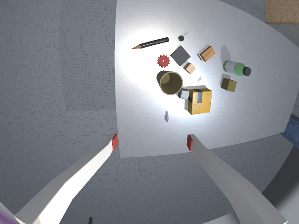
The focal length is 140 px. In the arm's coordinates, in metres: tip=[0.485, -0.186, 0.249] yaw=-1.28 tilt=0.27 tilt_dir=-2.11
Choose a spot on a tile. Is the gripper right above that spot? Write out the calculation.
Tile: pixel (180, 55)
Spot straight below the gripper: (134, 79)
Error right in the picture: about 0.147 m
Error up in the picture: about 0.079 m
Picture right, in the arm's axes = (cos(yaw), sin(yaw)) = (cos(-1.28), sin(-1.28)) = (0.287, -0.958)
Picture up, in the arm's axes = (-sin(yaw), cos(yaw)) = (0.958, 0.287)
Move = error right * picture right + error up * picture up = 0.147 * (0.287, -0.958) + 0.079 * (0.958, 0.287) = (0.118, -0.118) m
Target = tip + move = (0.485, -0.186) + (0.118, -0.118) = (0.603, -0.304) m
Distance to move = sqrt(0.118^2 + (-0.118)^2) = 0.167 m
Lined up (within 0.02 m)? 0.167 >= 0.02, so no
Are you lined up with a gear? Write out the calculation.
Gear: pixel (162, 59)
Spot straight below the gripper: (134, 79)
Error right in the picture: about 0.086 m
Error up in the picture: about 0.065 m
Picture right, in the arm's axes = (cos(yaw), sin(yaw)) = (cos(-1.28), sin(-1.28)) = (0.287, -0.958)
Picture up, in the arm's axes = (-sin(yaw), cos(yaw)) = (0.958, 0.287)
Move = error right * picture right + error up * picture up = 0.086 * (0.287, -0.958) + 0.065 * (0.958, 0.287) = (0.087, -0.064) m
Target = tip + move = (0.485, -0.186) + (0.087, -0.064) = (0.572, -0.250) m
Distance to move = sqrt(0.087^2 + (-0.064)^2) = 0.108 m
Lined up (within 0.02 m)? 0.108 >= 0.02, so no
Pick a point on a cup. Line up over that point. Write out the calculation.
Cup: pixel (169, 82)
Spot straight below the gripper: (134, 79)
Error right in the picture: about 0.111 m
Error up in the picture: about -0.008 m
Picture right, in the arm's axes = (cos(yaw), sin(yaw)) = (cos(-1.28), sin(-1.28)) = (0.287, -0.958)
Picture up, in the arm's axes = (-sin(yaw), cos(yaw)) = (0.958, 0.287)
Move = error right * picture right + error up * picture up = 0.111 * (0.287, -0.958) + (-0.008) * (0.958, 0.287) = (0.024, -0.109) m
Target = tip + move = (0.485, -0.186) + (0.024, -0.109) = (0.509, -0.295) m
Distance to move = sqrt(0.024^2 + (-0.109)^2) = 0.112 m
Lined up to begin with (within 0.02 m)? 0.112 >= 0.02, so no
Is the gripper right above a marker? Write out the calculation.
Marker: pixel (151, 43)
Spot straight below the gripper: (134, 79)
Error right in the picture: about 0.052 m
Error up in the picture: about 0.116 m
Picture right, in the arm's axes = (cos(yaw), sin(yaw)) = (cos(-1.28), sin(-1.28)) = (0.287, -0.958)
Picture up, in the arm's axes = (-sin(yaw), cos(yaw)) = (0.958, 0.287)
Move = error right * picture right + error up * picture up = 0.052 * (0.287, -0.958) + 0.116 * (0.958, 0.287) = (0.126, -0.017) m
Target = tip + move = (0.485, -0.186) + (0.126, -0.017) = (0.611, -0.203) m
Distance to move = sqrt(0.126^2 + (-0.017)^2) = 0.127 m
Lined up (within 0.02 m)? 0.127 >= 0.02, so no
